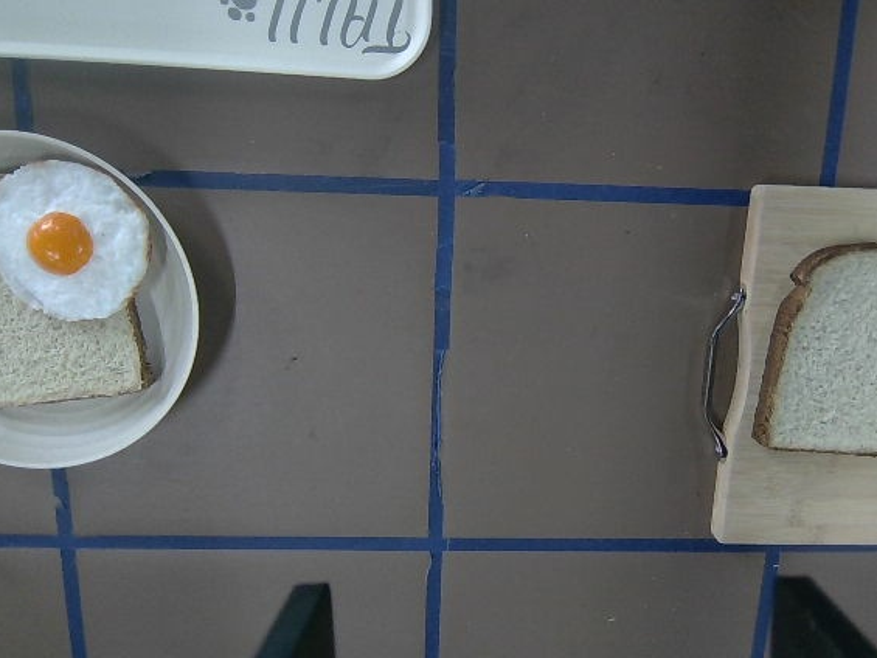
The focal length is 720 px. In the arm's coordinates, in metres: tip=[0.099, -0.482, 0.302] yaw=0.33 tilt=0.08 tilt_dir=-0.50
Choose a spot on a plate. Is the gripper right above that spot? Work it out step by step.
Plate: at (75, 432)
Spot straight below the gripper: (486, 345)
Offset right in the image ~ -0.256 m
Offset up in the image ~ -0.042 m
Image right, in the arm's axes = (cos(yaw), sin(yaw)) = (cos(0.33), sin(0.33)) = (0.946, 0.324)
Image up, in the arm's axes = (-sin(yaw), cos(yaw)) = (-0.324, 0.946)
Move = offset right * image right + offset up * image up = -0.256 * (0.946, 0.324) + (-0.042) * (-0.324, 0.946) = (-0.229, -0.123) m
Target = tip + move = (0.099, -0.482) + (-0.229, -0.123) = (-0.130, -0.605) m
Distance to move = sqrt((-0.229)**2 + (-0.123)**2) = 0.260 m
Lined up (within 0.02 m)? 0.260 >= 0.02, so no
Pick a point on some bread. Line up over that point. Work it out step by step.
Bread: at (857, 334)
Spot straight below the gripper: (486, 345)
Offset right in the image ~ 0.227 m
Offset up in the image ~ 0.004 m
Image right, in the arm's axes = (cos(yaw), sin(yaw)) = (cos(0.33), sin(0.33)) = (0.946, 0.324)
Image up, in the arm's axes = (-sin(yaw), cos(yaw)) = (-0.324, 0.946)
Move = offset right * image right + offset up * image up = 0.227 * (0.946, 0.324) + 0.004 * (-0.324, 0.946) = (0.213, 0.077) m
Target = tip + move = (0.099, -0.482) + (0.213, 0.077) = (0.312, -0.405) m
Distance to move = sqrt(0.213**2 + 0.077**2) = 0.226 m
Lined up to begin with (within 0.02 m)? 0.226 >= 0.02, so no
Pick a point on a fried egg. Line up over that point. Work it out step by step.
Fried egg: at (72, 235)
Spot straight below the gripper: (486, 345)
Offset right in the image ~ -0.230 m
Offset up in the image ~ 0.078 m
Image right, in the arm's axes = (cos(yaw), sin(yaw)) = (cos(0.33), sin(0.33)) = (0.946, 0.324)
Image up, in the arm's axes = (-sin(yaw), cos(yaw)) = (-0.324, 0.946)
Move = offset right * image right + offset up * image up = -0.230 * (0.946, 0.324) + 0.078 * (-0.324, 0.946) = (-0.243, -0.001) m
Target = tip + move = (0.099, -0.482) + (-0.243, -0.001) = (-0.144, -0.483) m
Distance to move = sqrt((-0.243)**2 + (-0.001)**2) = 0.243 m
Lined up to begin with (within 0.02 m)? 0.243 >= 0.02, so no
